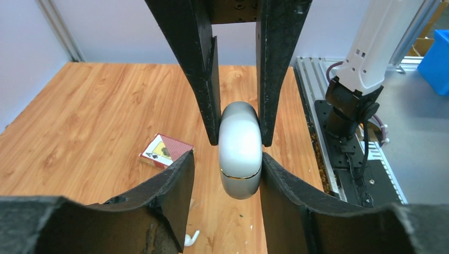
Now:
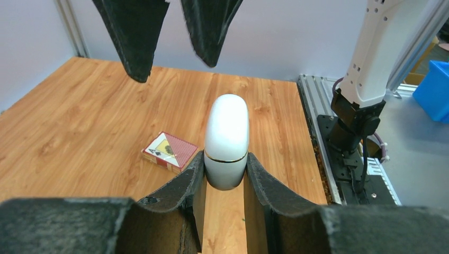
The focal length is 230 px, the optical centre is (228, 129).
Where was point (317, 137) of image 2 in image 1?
[314, 124]
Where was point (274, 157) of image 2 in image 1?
[270, 149]
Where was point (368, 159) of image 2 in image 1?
[369, 143]
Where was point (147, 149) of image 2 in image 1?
[144, 153]
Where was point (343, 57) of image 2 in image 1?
[341, 35]
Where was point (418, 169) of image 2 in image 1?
[419, 149]
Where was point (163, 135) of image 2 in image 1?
[159, 137]
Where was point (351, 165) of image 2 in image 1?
[348, 152]
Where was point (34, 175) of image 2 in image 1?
[41, 187]
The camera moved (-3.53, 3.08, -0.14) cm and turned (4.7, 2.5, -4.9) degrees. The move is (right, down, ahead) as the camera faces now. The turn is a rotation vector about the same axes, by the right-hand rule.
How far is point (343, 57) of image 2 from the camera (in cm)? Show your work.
Same point in image 1: (341, 35)
Lens distortion: small
Corrected for the turn = (341, 35) rotated by (-4.7, -2.5, 4.9) degrees = (332, 67)
Disparity in x = 332 - 343 = -11 px
Pixels from centre = 332 - 228 = 104 px
Depth = (focal length × move right - pixels from centre × move ahead) / disparity = (230 × (-3.53) - 104 × (-0.14)) / (-11) = (-811.9 - (-14.56)) / (-11) = -797.34 / (-11) = 72.5 cm
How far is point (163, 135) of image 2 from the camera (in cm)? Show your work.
Same point in image 1: (159, 137)
Lens distortion: small
Corrected for the turn = (159, 137) rotated by (-4.7, -2.5, 4.9) degrees = (146, 150)
Disparity in x = 146 - 163 = -17 px
Pixels from centre = 146 - 228 = -82 px
Depth = (focal length × move right - pixels from centre × move ahead) / disparity = (230 × (-3.53) - (-82) × (-0.14)) / (-17) = (-811.9 - 11.48) / (-17) = -823.38 / (-17) = 48.4 cm
